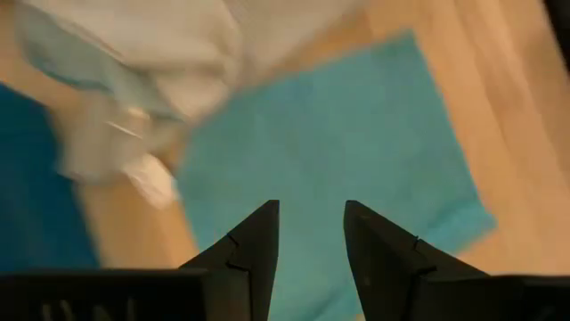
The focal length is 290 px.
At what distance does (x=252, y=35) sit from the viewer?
0.291 meters

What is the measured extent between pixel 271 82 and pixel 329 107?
6.5 cm

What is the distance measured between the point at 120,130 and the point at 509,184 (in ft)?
1.329

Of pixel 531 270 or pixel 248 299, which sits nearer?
pixel 248 299

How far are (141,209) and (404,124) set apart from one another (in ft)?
0.946

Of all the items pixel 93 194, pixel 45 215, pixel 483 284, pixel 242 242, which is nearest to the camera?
pixel 483 284

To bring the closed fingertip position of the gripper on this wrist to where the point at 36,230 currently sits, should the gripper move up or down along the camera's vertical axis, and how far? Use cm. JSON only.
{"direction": "down", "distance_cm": 3.7}

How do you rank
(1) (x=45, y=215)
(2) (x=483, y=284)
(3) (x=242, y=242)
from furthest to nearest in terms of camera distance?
(1) (x=45, y=215) → (3) (x=242, y=242) → (2) (x=483, y=284)

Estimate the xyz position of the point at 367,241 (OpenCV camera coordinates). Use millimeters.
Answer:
(23, 22, 82)

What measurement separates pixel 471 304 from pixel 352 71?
0.935ft

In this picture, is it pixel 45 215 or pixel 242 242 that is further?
pixel 45 215

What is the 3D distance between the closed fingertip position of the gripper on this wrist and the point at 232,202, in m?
0.201

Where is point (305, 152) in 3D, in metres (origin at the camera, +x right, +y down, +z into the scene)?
(0.019, -0.011, 0.300)

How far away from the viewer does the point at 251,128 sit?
0.978 feet

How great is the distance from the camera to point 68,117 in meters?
0.293

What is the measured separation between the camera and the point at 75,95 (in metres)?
0.293

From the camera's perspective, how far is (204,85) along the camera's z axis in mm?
286

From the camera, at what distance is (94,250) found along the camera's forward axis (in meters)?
0.295

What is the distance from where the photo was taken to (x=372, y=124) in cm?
30.2

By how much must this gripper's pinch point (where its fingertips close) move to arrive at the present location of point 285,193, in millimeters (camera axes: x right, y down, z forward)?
(-12, 12, 189)

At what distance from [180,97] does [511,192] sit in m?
0.356

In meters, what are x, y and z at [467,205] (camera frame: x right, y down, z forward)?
(0.190, 0.045, 0.303)

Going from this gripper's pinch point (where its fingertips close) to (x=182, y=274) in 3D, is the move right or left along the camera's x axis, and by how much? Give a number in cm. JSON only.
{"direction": "left", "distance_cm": 2.3}

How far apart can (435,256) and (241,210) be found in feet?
0.815

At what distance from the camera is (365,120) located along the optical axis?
0.301 meters

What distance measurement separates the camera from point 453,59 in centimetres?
30.5
